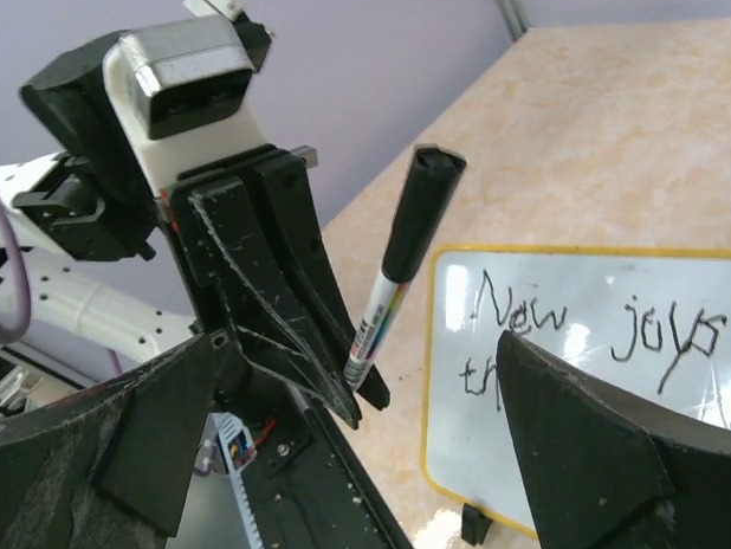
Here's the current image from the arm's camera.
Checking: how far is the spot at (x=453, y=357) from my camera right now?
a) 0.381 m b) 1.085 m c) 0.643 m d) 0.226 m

a) 0.381 m

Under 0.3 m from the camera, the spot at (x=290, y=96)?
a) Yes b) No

b) No

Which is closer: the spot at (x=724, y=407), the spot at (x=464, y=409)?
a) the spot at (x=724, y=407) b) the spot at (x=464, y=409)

a) the spot at (x=724, y=407)

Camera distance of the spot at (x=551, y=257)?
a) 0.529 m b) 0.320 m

b) 0.320 m

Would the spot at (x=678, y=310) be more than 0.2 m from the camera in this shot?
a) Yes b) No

a) Yes

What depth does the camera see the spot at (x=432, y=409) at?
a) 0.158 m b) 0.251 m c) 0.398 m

c) 0.398 m

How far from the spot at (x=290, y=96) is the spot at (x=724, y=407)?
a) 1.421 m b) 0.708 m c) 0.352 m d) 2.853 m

b) 0.708 m

